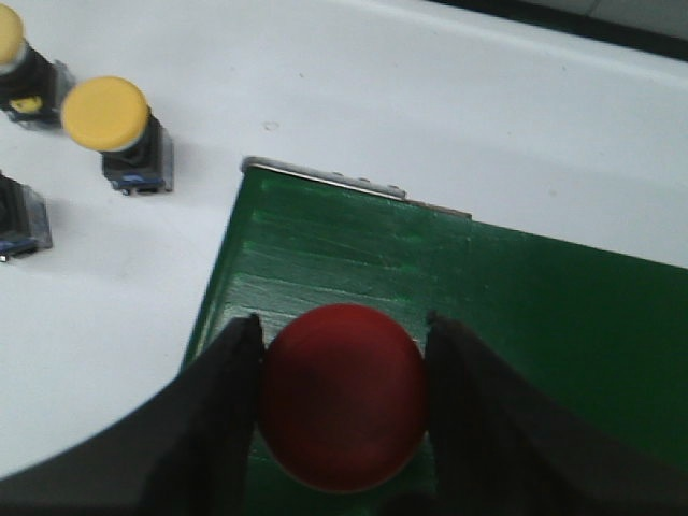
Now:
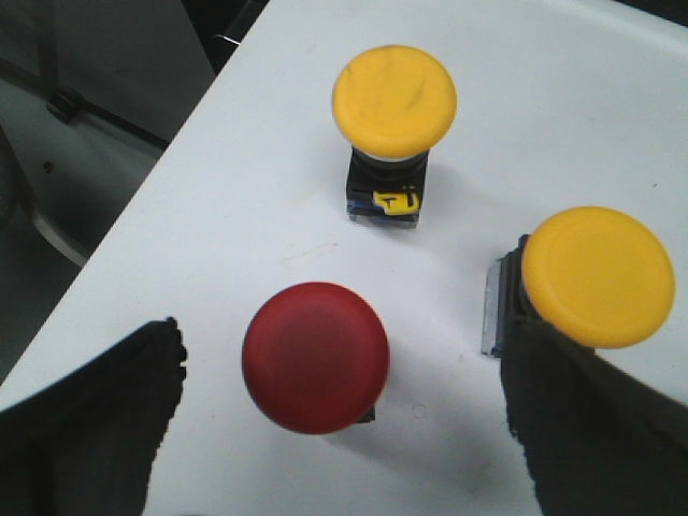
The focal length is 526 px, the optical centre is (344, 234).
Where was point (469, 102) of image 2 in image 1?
[99, 31]
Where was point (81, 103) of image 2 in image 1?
out of view
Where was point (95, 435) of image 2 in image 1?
on the gripper
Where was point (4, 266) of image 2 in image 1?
out of view
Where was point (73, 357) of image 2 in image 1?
out of view
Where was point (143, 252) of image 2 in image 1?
out of view
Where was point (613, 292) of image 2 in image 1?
[104, 119]
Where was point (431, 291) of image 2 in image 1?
[86, 164]
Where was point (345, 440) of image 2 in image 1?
[36, 268]
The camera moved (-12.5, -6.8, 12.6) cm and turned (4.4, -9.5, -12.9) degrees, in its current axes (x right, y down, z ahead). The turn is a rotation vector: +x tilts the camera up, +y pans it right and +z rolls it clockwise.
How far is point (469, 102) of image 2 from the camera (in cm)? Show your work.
In image 1: (99, 31)
Lens distortion: small
Without the rotation = (99, 31) rotated by (-4.4, 9.5, 12.9) degrees = (245, 49)
Shift in x = 245 - 469 = -224 px
Pixels from centre = 245 - 344 = -99 px
Depth = (focal length * move right - pixels from centre * move ahead) / shift = (526 * (-12.5) - (-99) * 12.6) / (-224) = (-6575 - (-1247.4)) / (-224) = -5327.6 / (-224) = 23.8 cm
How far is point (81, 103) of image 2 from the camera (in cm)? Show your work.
In image 1: out of view, so can't triangulate
Depth: about 106.4 cm
